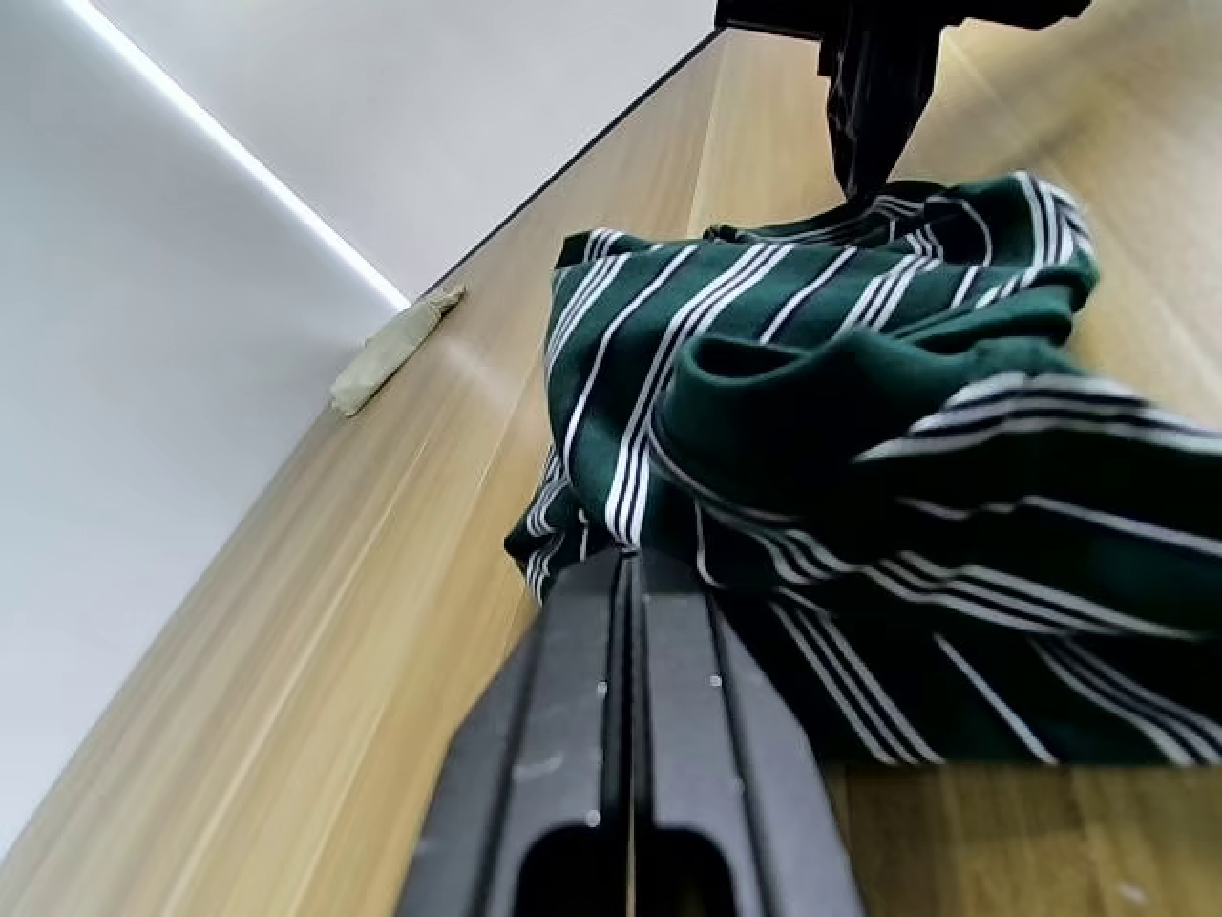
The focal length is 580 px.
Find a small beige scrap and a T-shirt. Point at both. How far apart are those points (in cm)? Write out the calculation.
Small beige scrap: pixel (396, 342), depth ≈ 72.9 cm
T-shirt: pixel (860, 438), depth ≈ 7.0 cm
Difference in the image plane ≈ 36.4 cm
Depth difference = 72.9 - 7.0 = 65.9 cm
Total distance = √(difference in the image plane² + depth difference²) = √(36.4² + 65.9²) = 75.3 cm
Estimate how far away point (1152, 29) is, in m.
0.209
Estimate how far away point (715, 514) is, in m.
0.081
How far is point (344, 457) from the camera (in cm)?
62.5
